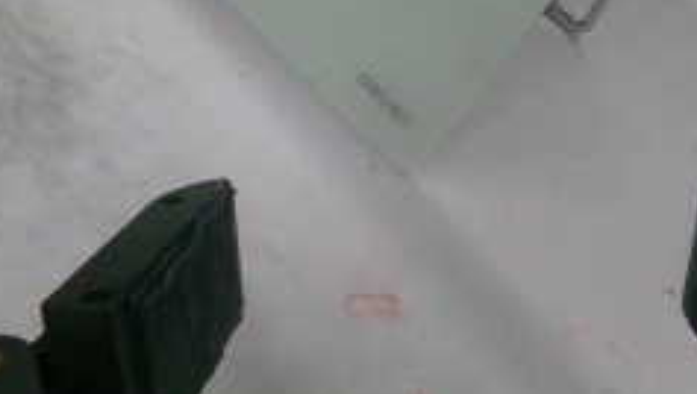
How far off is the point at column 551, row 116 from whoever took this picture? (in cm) 23 centimeters
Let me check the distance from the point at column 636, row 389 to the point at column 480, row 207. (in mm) 67 millimeters
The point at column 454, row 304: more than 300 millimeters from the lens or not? nope
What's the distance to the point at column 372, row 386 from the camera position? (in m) 0.15 meters
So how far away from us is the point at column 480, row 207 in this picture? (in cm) 19 centimeters
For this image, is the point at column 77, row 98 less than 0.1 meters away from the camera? nope
